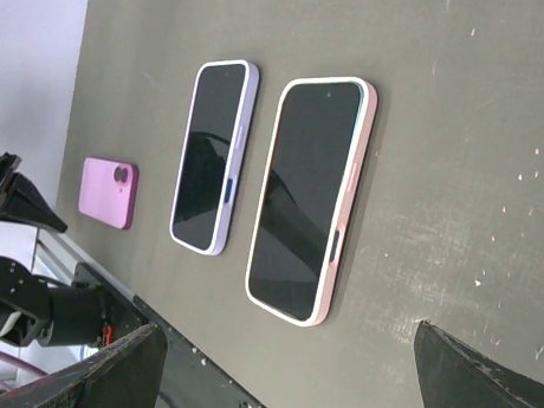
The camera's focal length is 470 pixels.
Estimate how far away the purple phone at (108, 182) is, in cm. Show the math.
Actual span: about 7.0 cm
Opposite edges: (103, 222), (112, 161)
Span in pixels = sqrt((112 - 103)^2 + (222 - 161)^2) = 62 px
Distance = focal length * actual span / span in pixels = 470 * 7.0 / 62 = 53.1 cm
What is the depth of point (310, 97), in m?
0.29
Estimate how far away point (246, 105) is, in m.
0.34
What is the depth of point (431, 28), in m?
0.24
